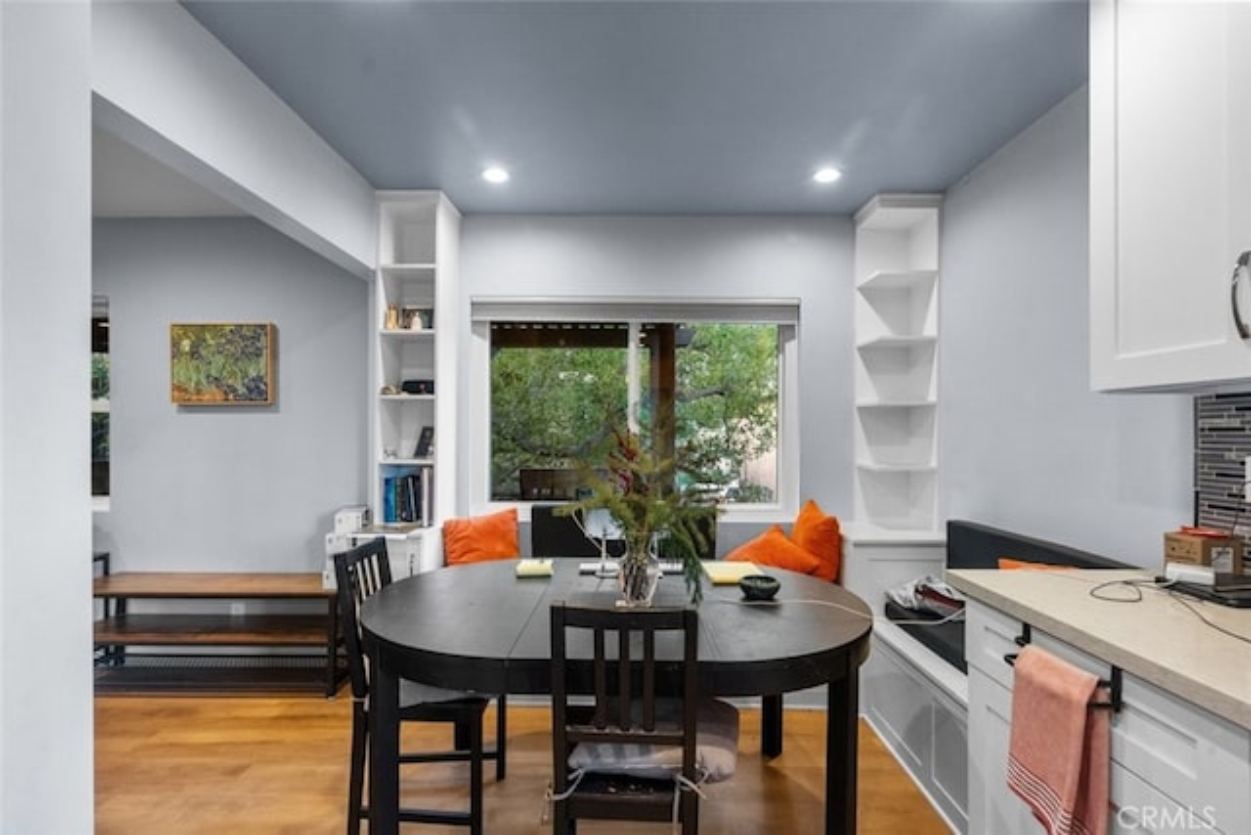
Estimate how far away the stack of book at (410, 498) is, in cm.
358.8
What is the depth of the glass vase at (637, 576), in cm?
197.9
